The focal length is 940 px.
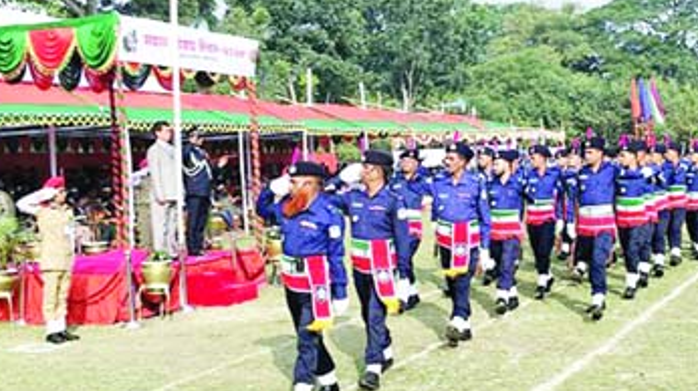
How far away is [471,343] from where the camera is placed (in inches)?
329

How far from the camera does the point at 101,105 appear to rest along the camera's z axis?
59.0 ft

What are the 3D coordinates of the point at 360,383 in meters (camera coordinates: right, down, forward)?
(0.08, 1.38, 6.91)

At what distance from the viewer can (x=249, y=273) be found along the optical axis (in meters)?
11.9

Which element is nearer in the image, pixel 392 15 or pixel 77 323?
pixel 77 323

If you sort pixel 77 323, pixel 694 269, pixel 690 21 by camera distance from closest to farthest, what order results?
pixel 77 323
pixel 694 269
pixel 690 21

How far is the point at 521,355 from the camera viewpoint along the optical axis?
779cm

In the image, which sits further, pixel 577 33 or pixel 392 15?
pixel 577 33

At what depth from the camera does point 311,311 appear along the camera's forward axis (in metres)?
6.24

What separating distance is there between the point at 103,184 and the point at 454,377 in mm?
16995

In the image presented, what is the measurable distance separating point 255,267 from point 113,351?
3.40 meters

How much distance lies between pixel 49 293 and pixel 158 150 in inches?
121

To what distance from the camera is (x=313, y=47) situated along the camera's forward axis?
3793 cm

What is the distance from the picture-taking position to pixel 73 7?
2855 centimetres

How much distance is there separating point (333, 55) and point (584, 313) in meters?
29.6

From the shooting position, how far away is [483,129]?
37258 millimetres

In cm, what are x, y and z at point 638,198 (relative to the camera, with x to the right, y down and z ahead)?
(327, 3, 1050)

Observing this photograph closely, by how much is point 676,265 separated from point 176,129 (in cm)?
721

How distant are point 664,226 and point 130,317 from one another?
735cm

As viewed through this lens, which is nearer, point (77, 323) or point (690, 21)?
point (77, 323)

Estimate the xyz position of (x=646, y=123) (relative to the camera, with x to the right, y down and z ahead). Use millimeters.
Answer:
(7773, -1872, 24276)

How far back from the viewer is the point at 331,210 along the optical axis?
6.50 metres

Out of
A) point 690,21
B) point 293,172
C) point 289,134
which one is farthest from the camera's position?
point 690,21
